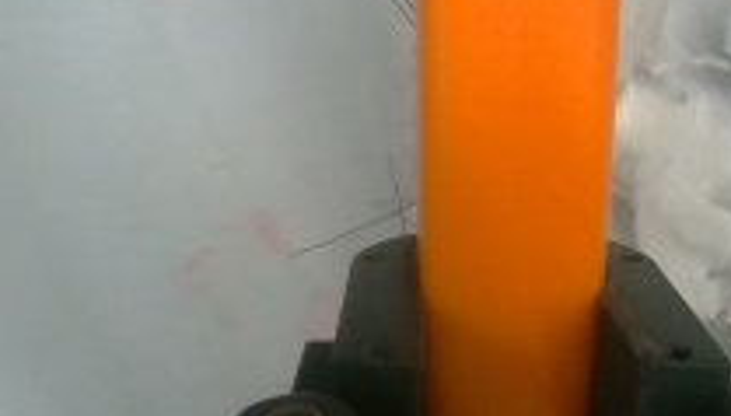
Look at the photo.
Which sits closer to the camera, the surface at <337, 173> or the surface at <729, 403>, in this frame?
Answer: surface at <729, 403>
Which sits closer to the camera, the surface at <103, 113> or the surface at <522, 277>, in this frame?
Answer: surface at <522, 277>
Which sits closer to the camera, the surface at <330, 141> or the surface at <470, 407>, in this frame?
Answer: surface at <470, 407>
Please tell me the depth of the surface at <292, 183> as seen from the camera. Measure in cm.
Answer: 20.2
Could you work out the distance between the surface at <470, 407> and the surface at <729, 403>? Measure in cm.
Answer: 3.0
